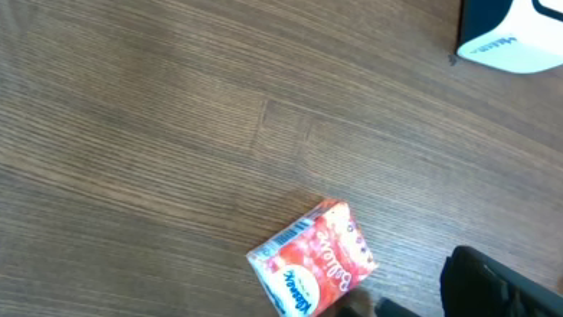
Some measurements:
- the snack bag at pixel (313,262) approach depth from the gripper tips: 16 cm
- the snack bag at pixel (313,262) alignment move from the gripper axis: Right by 7 cm / down by 16 cm
